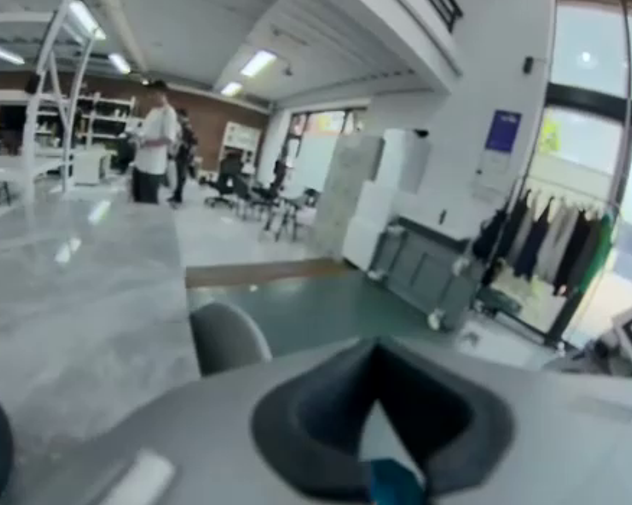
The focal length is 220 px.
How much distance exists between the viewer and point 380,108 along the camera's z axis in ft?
8.732

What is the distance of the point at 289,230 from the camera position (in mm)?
3853

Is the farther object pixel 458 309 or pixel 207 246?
pixel 207 246

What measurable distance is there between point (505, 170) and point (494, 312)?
4.628 feet

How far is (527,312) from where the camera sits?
1538 millimetres

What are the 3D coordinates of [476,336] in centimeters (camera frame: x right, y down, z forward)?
(133.2, 77.4, 148.7)

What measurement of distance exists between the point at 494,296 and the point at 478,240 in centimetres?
78.9

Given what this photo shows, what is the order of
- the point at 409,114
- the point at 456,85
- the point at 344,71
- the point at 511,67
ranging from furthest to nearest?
1. the point at 344,71
2. the point at 409,114
3. the point at 456,85
4. the point at 511,67

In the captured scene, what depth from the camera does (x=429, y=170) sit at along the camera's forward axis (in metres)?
2.126

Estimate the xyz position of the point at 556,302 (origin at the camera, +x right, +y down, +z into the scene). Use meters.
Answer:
(2.251, 0.566, 1.283)

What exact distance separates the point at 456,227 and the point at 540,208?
2.776 ft

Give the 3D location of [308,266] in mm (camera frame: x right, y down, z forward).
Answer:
(-95, 162, 2601)

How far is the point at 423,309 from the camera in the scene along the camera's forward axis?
1794mm

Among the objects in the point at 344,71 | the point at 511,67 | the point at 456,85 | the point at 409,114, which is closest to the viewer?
the point at 511,67

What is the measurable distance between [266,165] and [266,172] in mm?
210

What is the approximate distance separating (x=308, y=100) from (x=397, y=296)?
4264mm

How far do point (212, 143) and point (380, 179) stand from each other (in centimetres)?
476.3

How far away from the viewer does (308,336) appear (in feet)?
4.400

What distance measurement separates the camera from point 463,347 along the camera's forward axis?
1.360 m

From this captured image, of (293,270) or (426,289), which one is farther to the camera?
(293,270)

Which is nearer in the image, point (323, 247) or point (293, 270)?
point (293, 270)

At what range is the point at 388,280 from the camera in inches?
83.75

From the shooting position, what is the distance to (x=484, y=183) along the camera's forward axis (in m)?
1.613
